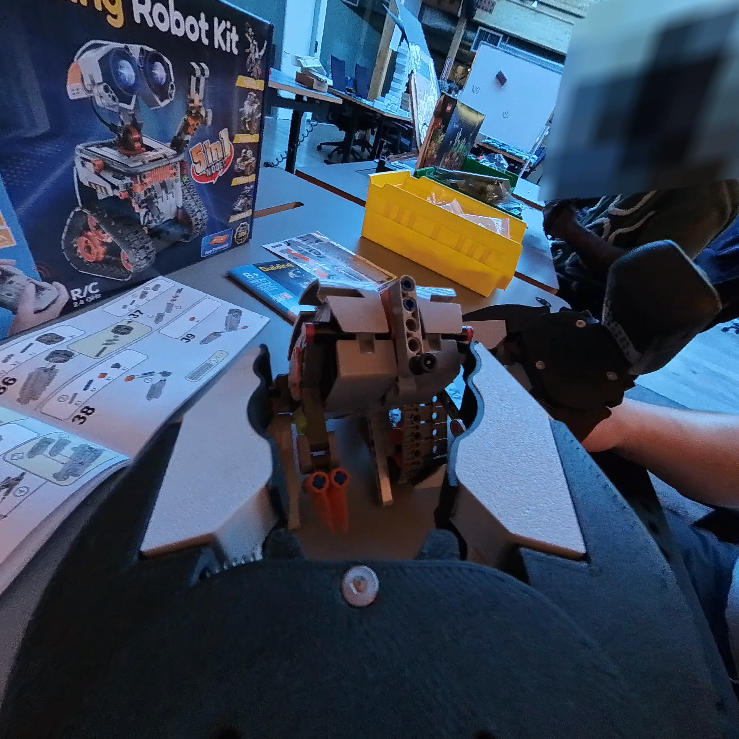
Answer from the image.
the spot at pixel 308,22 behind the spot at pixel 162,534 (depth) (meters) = 4.86
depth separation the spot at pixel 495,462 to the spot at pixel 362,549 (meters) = 0.12
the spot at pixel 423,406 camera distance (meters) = 0.21
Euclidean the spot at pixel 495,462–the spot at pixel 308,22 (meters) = 7.42
